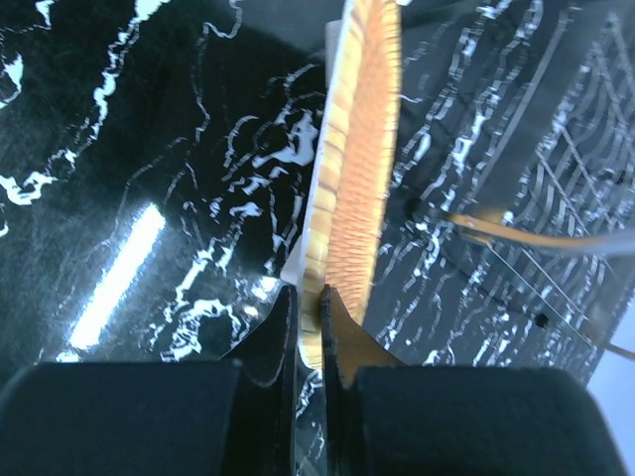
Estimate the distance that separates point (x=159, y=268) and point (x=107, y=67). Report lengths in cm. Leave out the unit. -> 12.2
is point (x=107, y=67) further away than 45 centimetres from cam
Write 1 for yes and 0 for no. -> 0
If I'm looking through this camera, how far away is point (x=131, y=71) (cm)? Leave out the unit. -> 21.6
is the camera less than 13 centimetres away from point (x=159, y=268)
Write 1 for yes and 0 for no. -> 0
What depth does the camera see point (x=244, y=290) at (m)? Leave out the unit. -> 0.295
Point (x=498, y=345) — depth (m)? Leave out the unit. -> 0.543
